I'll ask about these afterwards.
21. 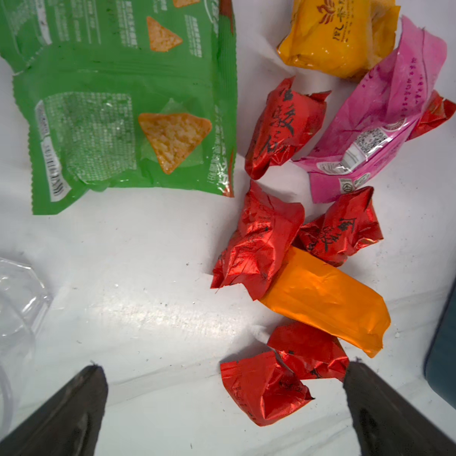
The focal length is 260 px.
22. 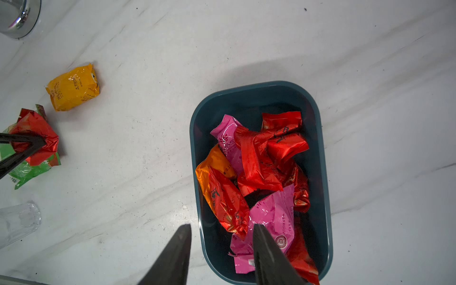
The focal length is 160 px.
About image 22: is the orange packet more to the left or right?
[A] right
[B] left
B
